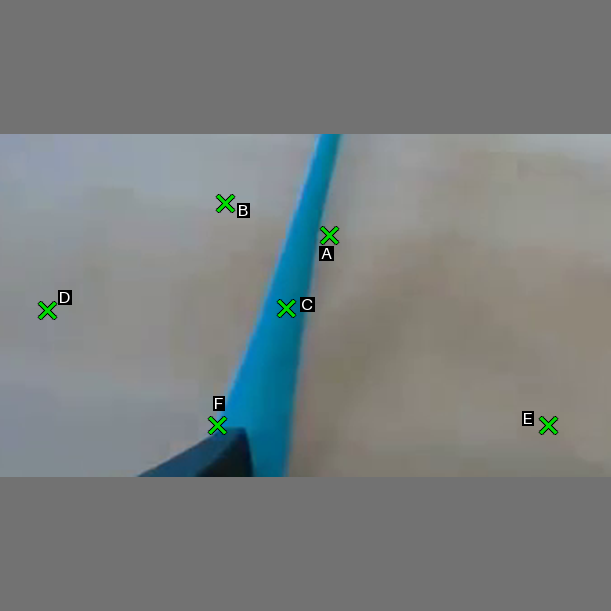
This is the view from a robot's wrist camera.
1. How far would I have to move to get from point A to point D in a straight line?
57 millimetres
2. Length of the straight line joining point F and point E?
64 millimetres
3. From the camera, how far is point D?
123 millimetres
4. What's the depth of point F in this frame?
112 millimetres
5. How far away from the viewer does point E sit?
109 millimetres
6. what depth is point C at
120 millimetres
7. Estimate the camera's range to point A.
125 millimetres
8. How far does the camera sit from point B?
128 millimetres
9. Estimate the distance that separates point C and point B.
26 millimetres
